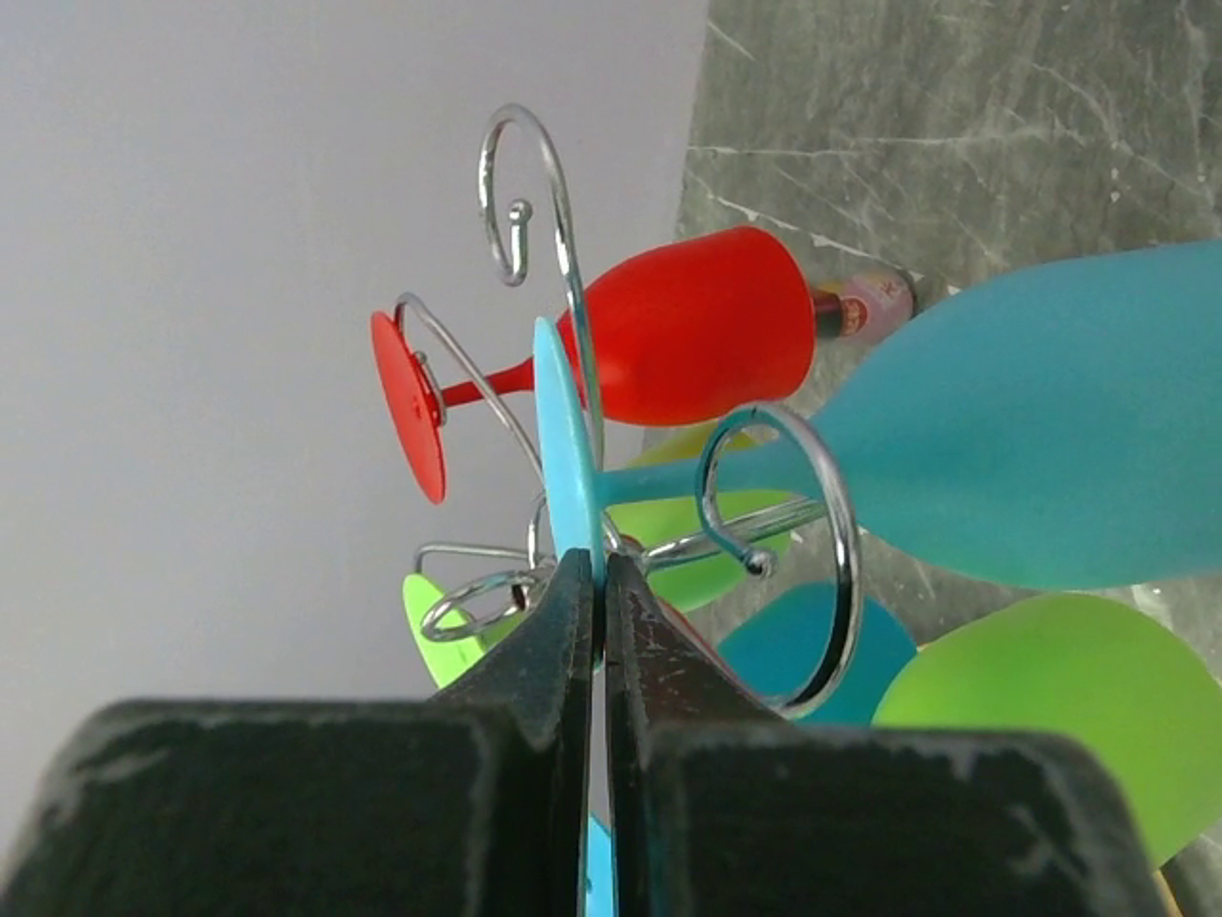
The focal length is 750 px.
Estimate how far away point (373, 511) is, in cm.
64.0
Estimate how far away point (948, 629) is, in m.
0.50
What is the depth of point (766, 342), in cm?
31.7
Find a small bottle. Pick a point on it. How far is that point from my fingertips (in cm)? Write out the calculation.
Where the fingertips would meet: at (615, 558), depth ≈ 14.9 cm
Small bottle: at (863, 306), depth ≈ 44.5 cm
Ahead = object depth − fingertip depth = 44.5 − 14.9 = 29.6 cm
Right of the fingertips ≈ 15.1 cm
Down from the fingertips ≈ -11.2 cm
Distance = √(ahead² + right² + down²) = √(29.6² + 15.1² + (-11.2)²) = 35.1 cm
